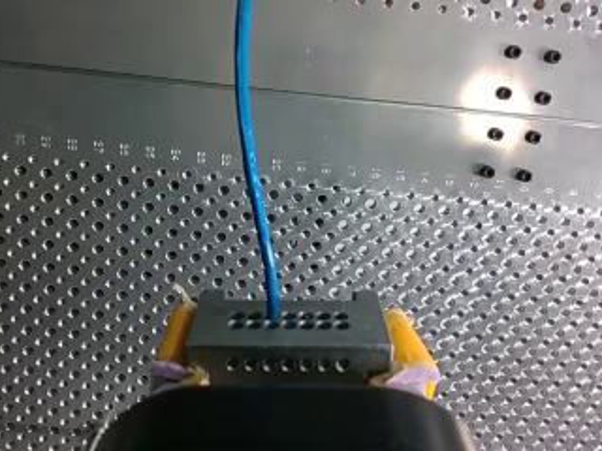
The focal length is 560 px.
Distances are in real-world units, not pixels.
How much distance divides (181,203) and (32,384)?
0.217 m

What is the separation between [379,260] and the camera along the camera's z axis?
47.5 centimetres

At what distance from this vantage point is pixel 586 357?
50.9 cm

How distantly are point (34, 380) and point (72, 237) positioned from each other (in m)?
0.142

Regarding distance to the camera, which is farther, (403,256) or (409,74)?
(403,256)

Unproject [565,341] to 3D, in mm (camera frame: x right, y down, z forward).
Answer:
(231, 102, 504)

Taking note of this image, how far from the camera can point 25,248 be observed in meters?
0.460

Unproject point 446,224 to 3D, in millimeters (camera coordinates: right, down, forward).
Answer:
(119, -1, 469)

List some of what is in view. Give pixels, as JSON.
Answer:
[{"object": "cable", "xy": [254, 170]}]

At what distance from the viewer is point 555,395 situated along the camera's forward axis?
0.519 meters

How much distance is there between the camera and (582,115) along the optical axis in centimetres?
44.7

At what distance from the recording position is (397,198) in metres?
0.460

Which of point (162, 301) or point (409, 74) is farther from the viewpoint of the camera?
point (162, 301)

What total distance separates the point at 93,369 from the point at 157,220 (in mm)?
152

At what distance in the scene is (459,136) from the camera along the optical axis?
1.470 feet

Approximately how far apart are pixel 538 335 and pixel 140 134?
378 millimetres

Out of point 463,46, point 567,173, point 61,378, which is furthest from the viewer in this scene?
point 61,378

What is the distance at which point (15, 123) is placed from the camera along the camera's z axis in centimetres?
43.2
